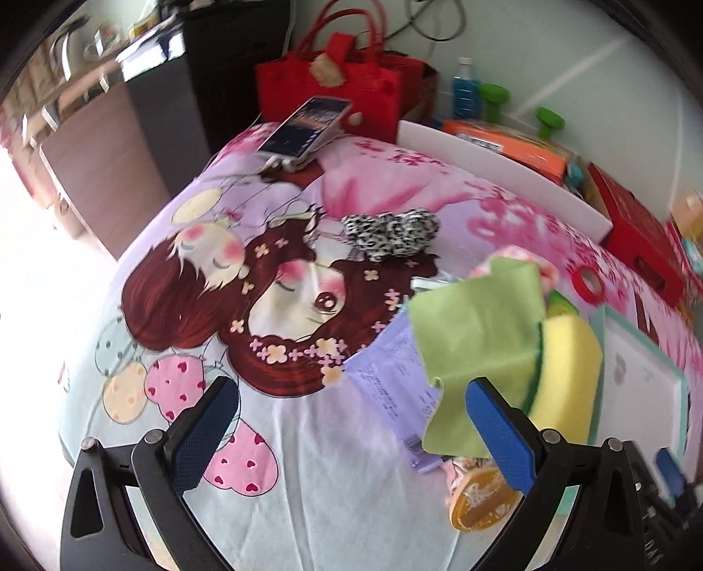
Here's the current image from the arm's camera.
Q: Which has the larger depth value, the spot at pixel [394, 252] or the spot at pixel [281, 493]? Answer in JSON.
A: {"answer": "spot at pixel [394, 252]"}
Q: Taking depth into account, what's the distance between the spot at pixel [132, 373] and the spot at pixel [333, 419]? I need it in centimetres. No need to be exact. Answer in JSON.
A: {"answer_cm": 19}
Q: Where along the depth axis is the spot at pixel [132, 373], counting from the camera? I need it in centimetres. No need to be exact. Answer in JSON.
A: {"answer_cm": 18}
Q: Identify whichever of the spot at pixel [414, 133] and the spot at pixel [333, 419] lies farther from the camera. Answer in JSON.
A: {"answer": "spot at pixel [414, 133]"}
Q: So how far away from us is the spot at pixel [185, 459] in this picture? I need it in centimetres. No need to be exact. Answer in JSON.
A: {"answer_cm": 6}
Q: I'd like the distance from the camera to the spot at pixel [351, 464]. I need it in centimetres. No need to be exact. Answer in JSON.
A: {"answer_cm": 16}
